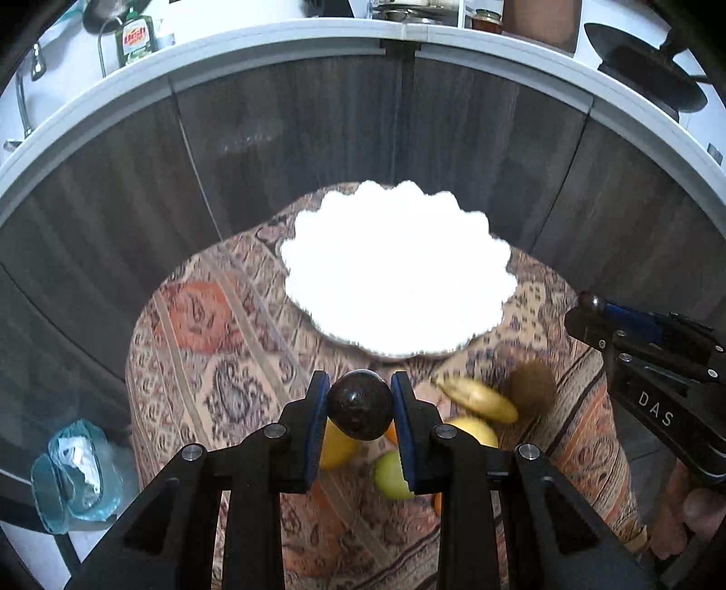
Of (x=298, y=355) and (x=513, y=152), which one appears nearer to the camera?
(x=298, y=355)

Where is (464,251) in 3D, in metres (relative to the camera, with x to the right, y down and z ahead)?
(0.150, -0.082, 0.377)

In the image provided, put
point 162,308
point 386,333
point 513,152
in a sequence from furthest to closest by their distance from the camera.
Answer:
point 513,152, point 162,308, point 386,333

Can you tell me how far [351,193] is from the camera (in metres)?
0.498

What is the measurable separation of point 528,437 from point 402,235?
1.075 ft

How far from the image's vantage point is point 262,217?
506 millimetres

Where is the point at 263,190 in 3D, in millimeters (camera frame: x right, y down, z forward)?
(-180, -218, 466)

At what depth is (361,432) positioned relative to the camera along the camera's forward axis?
10.7 cm

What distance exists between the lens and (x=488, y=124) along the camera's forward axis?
37.3 centimetres

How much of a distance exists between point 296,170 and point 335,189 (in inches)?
3.39

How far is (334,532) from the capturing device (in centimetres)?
19.8

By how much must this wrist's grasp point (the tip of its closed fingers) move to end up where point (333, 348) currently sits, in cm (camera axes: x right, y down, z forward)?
(-3.1, 1.1, 18.7)

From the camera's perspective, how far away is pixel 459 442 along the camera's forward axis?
6.8 centimetres

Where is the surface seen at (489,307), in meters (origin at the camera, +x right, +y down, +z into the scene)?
(0.147, -0.001, 0.293)

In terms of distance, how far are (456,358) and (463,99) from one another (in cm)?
44.8

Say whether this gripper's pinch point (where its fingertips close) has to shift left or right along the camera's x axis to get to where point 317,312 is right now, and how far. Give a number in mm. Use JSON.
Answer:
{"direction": "left", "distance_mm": 44}

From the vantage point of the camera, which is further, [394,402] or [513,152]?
[513,152]

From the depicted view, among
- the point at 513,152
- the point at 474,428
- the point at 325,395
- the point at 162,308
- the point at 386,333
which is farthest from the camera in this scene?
the point at 513,152

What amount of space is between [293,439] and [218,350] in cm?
28.1

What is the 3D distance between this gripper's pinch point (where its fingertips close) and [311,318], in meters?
0.145

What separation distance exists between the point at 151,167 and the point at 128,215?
0.086 meters

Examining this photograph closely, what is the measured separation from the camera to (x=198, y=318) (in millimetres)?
334

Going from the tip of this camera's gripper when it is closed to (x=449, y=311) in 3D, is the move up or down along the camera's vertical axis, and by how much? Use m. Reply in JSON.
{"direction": "up", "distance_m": 0.031}

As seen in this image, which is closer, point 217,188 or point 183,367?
point 183,367

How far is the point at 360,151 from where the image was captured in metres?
0.543

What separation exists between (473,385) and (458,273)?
0.163 meters

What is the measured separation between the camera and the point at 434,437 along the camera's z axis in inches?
2.82
